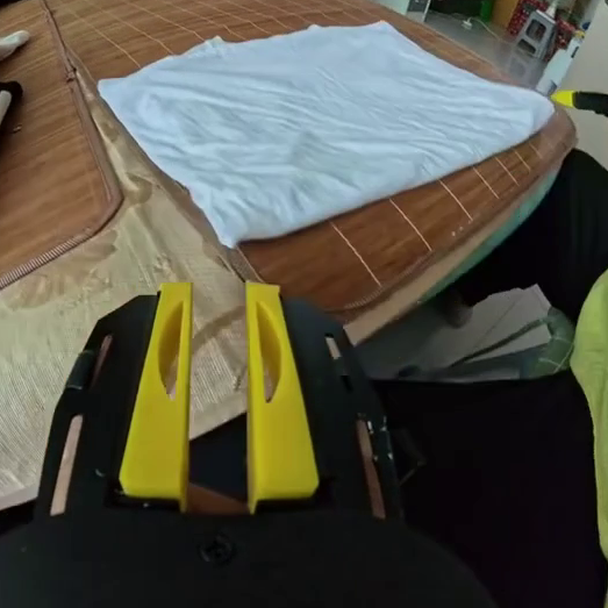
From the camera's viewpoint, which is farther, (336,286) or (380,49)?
(380,49)

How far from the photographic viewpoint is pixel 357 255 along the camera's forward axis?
31.0 cm

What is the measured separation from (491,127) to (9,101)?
843 millimetres

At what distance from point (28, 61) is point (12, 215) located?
1.885 ft

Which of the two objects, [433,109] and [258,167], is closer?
[258,167]

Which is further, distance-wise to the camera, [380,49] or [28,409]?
[380,49]

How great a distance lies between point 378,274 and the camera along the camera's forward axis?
1.007 ft

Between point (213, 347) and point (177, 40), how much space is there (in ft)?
2.248

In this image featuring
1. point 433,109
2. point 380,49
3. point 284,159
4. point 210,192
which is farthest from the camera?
point 380,49

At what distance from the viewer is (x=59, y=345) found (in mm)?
207

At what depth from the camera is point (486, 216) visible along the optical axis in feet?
1.254

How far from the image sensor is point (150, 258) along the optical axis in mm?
261

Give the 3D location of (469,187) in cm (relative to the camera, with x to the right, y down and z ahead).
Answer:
(22.1, -14.4, 39.4)

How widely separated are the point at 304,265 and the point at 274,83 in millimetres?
371

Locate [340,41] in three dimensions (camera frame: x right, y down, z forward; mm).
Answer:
(115, -567, 594)

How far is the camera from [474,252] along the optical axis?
0.368 metres

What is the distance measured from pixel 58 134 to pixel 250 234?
0.387 m

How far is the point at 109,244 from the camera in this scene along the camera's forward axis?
0.895 ft

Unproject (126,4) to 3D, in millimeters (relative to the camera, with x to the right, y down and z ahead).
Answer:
(-473, -932, 640)

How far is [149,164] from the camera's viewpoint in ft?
1.164

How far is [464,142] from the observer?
42.5 centimetres

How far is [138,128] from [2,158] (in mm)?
241

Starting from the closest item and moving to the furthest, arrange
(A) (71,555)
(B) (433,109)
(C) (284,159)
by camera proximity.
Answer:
(A) (71,555) < (C) (284,159) < (B) (433,109)
